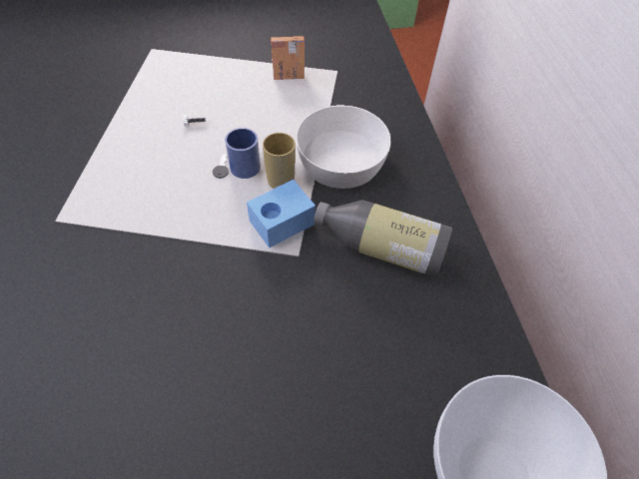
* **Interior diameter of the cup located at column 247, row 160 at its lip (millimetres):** 43
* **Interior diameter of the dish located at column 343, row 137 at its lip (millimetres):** 140
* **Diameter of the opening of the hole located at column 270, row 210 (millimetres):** 28
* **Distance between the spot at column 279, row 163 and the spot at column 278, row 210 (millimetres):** 67
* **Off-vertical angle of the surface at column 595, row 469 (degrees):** 6
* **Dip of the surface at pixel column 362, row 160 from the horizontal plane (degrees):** 0
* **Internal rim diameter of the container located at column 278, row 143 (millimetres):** 43
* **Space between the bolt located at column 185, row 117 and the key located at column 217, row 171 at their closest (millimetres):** 76
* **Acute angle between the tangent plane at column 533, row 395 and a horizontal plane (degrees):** 79
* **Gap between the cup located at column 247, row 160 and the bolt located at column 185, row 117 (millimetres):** 92
